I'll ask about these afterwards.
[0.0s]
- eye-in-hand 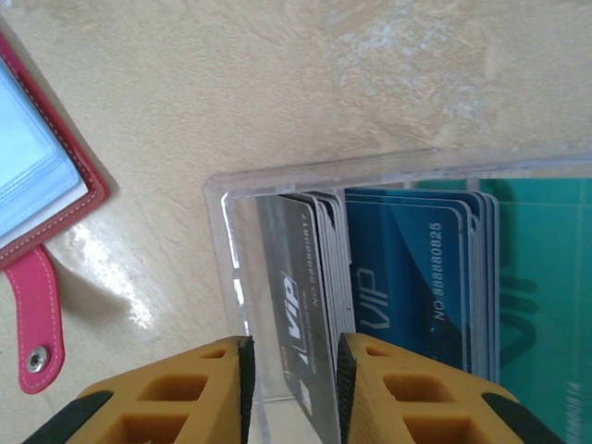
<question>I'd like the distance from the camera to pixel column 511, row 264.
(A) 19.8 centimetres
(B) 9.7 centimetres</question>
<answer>(B) 9.7 centimetres</answer>
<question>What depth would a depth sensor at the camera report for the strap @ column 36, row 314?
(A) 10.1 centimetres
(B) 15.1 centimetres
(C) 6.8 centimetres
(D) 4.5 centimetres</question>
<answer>(B) 15.1 centimetres</answer>
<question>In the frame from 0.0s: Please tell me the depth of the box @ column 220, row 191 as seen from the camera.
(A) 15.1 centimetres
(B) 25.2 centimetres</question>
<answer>(A) 15.1 centimetres</answer>
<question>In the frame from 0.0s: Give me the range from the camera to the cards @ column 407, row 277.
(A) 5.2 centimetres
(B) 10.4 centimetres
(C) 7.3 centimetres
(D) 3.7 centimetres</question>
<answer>(B) 10.4 centimetres</answer>
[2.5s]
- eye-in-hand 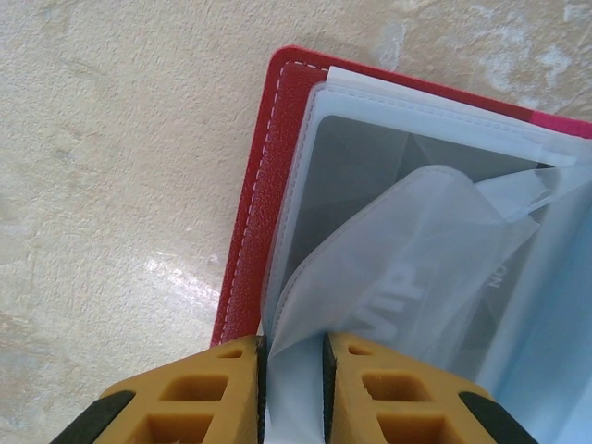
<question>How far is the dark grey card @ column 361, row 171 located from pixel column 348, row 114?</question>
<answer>1.3 centimetres</answer>
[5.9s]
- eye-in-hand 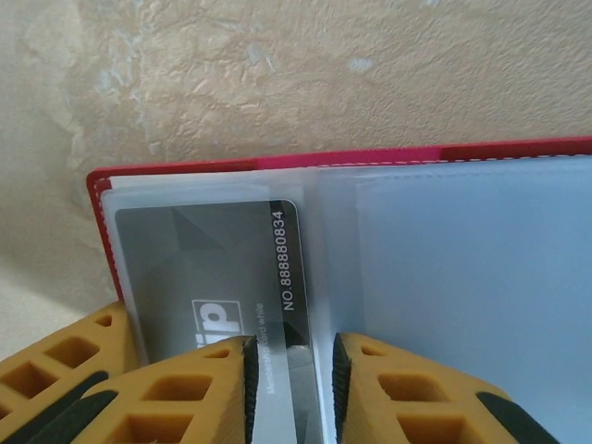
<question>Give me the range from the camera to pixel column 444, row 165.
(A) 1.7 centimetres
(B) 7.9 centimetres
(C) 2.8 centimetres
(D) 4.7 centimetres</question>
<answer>(B) 7.9 centimetres</answer>
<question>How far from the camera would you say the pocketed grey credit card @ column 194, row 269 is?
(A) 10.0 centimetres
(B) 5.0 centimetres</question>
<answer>(A) 10.0 centimetres</answer>
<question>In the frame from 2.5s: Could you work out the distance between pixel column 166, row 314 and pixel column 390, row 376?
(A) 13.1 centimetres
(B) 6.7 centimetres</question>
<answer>(B) 6.7 centimetres</answer>
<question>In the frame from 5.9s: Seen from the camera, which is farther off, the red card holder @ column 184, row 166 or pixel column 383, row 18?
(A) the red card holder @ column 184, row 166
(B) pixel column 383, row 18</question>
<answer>(A) the red card holder @ column 184, row 166</answer>
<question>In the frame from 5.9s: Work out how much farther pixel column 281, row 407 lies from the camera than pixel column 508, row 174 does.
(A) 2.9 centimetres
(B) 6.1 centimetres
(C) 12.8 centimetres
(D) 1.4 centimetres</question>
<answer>(A) 2.9 centimetres</answer>
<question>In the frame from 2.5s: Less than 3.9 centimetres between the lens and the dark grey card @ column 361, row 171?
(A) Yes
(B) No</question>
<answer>(B) No</answer>
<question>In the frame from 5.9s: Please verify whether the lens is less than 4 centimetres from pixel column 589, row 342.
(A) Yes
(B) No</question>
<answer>(B) No</answer>
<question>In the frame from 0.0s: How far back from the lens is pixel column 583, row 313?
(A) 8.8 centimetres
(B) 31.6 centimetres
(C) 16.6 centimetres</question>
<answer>(A) 8.8 centimetres</answer>
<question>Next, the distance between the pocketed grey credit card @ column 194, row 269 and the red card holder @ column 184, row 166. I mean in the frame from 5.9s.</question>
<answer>2.9 centimetres</answer>
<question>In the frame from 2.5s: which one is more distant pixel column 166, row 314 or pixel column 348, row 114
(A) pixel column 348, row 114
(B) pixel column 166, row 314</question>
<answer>(B) pixel column 166, row 314</answer>
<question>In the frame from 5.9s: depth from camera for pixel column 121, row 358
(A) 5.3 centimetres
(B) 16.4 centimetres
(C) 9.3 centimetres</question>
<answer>(C) 9.3 centimetres</answer>
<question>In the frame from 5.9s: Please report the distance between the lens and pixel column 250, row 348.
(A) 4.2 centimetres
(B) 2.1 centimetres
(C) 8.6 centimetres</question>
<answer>(C) 8.6 centimetres</answer>
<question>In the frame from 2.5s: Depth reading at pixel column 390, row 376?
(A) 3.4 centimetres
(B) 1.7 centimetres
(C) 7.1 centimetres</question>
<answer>(C) 7.1 centimetres</answer>
